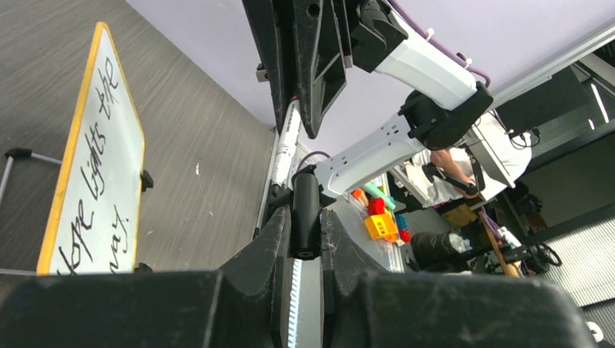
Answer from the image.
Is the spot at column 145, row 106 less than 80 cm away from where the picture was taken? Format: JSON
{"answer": true}
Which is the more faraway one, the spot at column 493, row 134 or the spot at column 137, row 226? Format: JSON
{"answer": "spot at column 493, row 134"}
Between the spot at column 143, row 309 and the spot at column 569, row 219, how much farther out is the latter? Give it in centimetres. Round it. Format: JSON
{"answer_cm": 401}
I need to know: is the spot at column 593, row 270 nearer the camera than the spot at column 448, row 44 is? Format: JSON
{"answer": false}
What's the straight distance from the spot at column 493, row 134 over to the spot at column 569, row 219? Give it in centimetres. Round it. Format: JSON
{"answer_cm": 392}
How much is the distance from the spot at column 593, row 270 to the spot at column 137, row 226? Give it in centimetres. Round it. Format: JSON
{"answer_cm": 471}
